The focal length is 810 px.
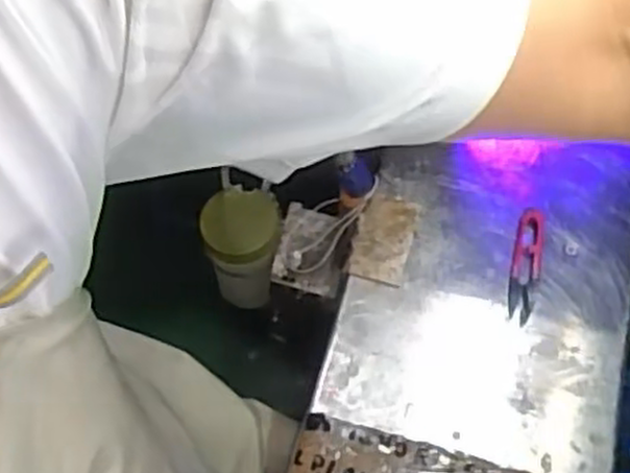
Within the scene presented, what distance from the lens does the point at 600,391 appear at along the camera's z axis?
64.4 centimetres

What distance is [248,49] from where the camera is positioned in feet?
0.82

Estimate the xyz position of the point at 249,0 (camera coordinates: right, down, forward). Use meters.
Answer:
(-0.019, -0.069, 0.241)

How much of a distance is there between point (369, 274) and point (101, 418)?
1.261 ft

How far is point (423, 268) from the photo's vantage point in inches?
27.28

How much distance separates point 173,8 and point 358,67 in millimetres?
60

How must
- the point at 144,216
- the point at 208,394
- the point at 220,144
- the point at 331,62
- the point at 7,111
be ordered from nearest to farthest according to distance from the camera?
the point at 7,111, the point at 331,62, the point at 220,144, the point at 208,394, the point at 144,216

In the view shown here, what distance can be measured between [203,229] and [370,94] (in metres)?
0.50

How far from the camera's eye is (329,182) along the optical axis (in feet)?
2.54

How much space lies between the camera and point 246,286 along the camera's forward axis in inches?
31.67

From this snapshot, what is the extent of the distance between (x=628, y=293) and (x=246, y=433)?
343mm

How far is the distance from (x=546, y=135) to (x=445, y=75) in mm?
65

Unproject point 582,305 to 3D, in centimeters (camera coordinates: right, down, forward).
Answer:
(22.4, 5.8, 68.2)

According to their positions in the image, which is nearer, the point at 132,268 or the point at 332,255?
the point at 332,255

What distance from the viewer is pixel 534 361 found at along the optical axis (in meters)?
0.65

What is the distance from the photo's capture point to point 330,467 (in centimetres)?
60.1

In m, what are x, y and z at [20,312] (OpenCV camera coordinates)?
(-0.099, 0.026, 0.272)

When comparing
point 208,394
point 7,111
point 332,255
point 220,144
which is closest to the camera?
point 7,111

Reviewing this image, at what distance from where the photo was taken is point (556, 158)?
750 millimetres

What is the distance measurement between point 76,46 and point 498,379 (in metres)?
0.49

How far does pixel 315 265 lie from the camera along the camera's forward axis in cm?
73.7

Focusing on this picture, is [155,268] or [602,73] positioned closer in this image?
[602,73]

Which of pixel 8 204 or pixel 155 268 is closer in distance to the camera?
pixel 8 204
